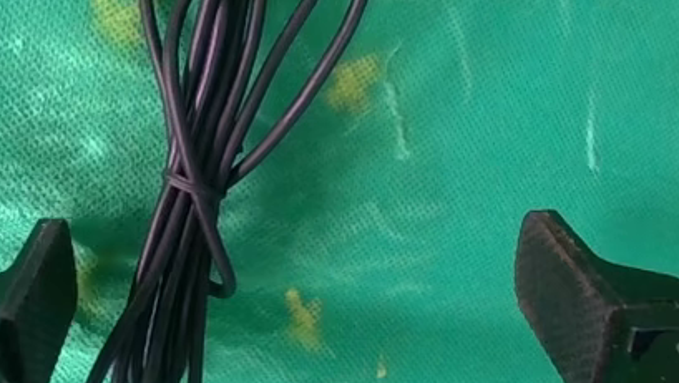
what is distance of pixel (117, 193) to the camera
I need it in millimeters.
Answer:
Its depth is about 155 mm.
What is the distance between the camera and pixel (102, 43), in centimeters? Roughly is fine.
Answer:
Pixel (102, 43) sits about 15 cm away.
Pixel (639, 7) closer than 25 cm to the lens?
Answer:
yes
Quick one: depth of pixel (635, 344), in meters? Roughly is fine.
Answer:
0.12 m.
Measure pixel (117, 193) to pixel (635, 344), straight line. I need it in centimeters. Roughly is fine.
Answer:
Roughly 10 cm in a straight line.
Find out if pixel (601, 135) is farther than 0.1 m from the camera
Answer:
yes
